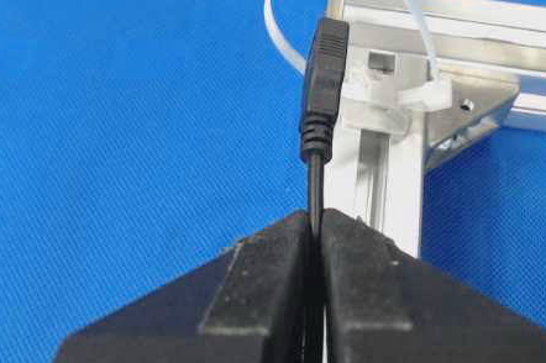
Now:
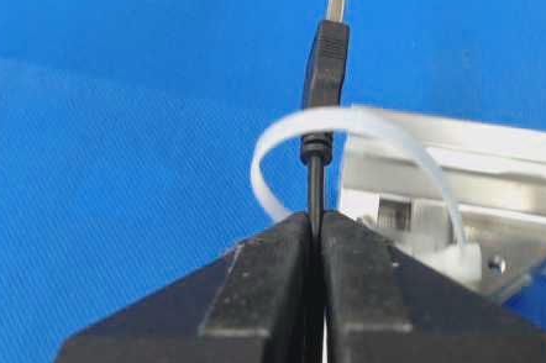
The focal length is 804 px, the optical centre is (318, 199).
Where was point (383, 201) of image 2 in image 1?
[372, 54]
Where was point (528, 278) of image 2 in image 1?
[493, 124]
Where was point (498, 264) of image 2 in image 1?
[468, 106]
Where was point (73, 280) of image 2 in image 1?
[116, 128]
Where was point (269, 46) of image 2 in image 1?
out of view
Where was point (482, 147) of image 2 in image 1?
[455, 12]
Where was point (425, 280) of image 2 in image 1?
on the gripper
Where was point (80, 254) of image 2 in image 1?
[121, 108]
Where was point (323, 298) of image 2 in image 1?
on the gripper
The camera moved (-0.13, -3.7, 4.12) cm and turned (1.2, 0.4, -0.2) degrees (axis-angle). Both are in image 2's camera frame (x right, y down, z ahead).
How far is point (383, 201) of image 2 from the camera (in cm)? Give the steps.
In image 1: (372, 54)
Lens distortion: small
With the camera's turn undone = (372, 54) rotated by (-1.2, -0.4, 0.2) degrees = (367, 72)
Parallax in y = 72 − 201 = -129 px
Pixels from centre = 72 − 199 = -127 px
Depth = (focal length × move down − pixels from centre × move ahead) ÷ parallax = (804 × (-3.7) − (-127) × 4.12) ÷ (-129) = (-2974.8 − (-523.24)) ÷ (-129) = -2451.56 ÷ (-129) = 19.0 cm
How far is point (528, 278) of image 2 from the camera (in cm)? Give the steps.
In image 1: (493, 124)
Lens distortion: small
With the camera's turn undone = (493, 124) rotated by (-1.2, -0.4, 0.2) degrees = (487, 142)
Parallax in y = 142 − 278 = -136 px
Pixels from centre = 142 − 199 = -57 px
Depth = (focal length × move down − pixels from centre × move ahead) ÷ parallax = (804 × (-3.7) − (-57) × 4.12) ÷ (-136) = (-2974.8 − (-234.84)) ÷ (-136) = -2739.96 ÷ (-136) = 20.1 cm
